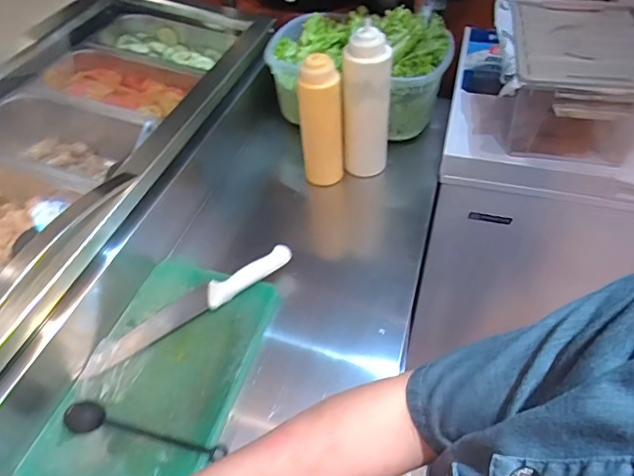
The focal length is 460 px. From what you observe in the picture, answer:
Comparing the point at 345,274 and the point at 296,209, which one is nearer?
the point at 296,209

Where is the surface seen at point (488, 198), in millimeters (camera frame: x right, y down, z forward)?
(320, -73, 864)

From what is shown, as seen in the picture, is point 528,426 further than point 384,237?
No

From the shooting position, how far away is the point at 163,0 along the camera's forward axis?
3.345 ft

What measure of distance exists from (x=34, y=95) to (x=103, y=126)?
11.5cm

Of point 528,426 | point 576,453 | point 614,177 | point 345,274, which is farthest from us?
point 345,274

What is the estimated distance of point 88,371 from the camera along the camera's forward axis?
58.2cm

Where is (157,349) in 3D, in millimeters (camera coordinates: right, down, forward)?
(-205, 143, 595)

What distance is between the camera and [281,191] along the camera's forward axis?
1089 millimetres

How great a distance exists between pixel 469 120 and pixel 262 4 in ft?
2.06

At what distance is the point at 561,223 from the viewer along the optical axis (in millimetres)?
884

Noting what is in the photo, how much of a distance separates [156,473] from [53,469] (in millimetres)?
117

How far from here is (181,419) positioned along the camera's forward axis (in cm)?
54.3

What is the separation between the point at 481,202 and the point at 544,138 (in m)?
0.16

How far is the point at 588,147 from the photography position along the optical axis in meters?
0.78

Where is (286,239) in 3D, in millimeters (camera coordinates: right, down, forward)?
(-79, 4, 1207)

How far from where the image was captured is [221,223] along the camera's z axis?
114.6 cm

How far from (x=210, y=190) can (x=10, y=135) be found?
0.40 metres

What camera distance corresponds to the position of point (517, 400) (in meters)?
0.25

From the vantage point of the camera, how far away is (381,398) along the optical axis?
0.33m

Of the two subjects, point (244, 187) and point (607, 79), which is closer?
point (607, 79)

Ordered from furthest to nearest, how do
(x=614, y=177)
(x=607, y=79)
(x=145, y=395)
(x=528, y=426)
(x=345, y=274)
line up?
(x=345, y=274)
(x=614, y=177)
(x=607, y=79)
(x=145, y=395)
(x=528, y=426)

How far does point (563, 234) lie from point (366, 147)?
432 mm
